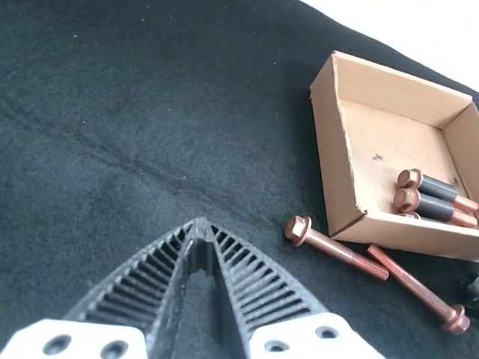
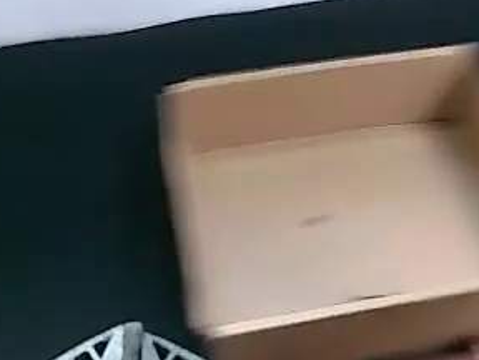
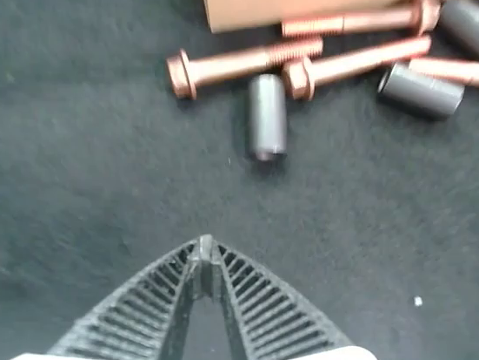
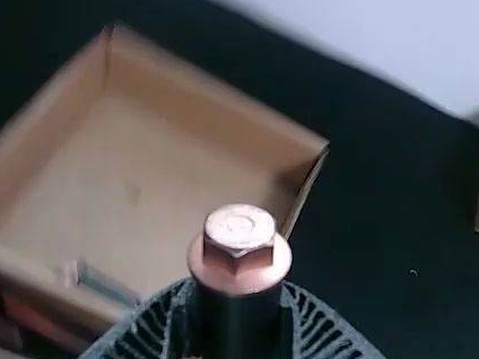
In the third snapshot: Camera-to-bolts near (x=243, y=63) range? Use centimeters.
The depth is 18.1 centimetres.

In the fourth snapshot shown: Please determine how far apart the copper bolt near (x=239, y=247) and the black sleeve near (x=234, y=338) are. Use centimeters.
Best guess: 2.4 centimetres.

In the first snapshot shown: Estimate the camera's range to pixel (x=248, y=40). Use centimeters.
Depth: 31.2 centimetres.

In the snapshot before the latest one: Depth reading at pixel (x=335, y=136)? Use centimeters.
It's 18.9 centimetres away.

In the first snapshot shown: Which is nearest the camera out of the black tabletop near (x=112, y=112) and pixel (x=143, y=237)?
Pixel (x=143, y=237), it seems.

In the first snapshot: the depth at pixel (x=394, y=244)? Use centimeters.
About 22.6 centimetres.

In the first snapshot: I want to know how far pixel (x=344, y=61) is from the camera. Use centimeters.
Roughly 27.7 centimetres from the viewpoint.

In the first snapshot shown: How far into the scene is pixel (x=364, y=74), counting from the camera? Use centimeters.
Its depth is about 28.9 centimetres.

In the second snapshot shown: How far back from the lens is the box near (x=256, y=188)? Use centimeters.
Close to 36.6 centimetres.

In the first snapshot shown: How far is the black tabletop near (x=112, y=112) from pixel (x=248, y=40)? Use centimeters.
Estimated: 15.3 centimetres.

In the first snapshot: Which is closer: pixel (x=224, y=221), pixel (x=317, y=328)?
Pixel (x=317, y=328) is closer to the camera.

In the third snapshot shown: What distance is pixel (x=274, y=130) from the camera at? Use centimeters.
Maybe 17.2 centimetres.

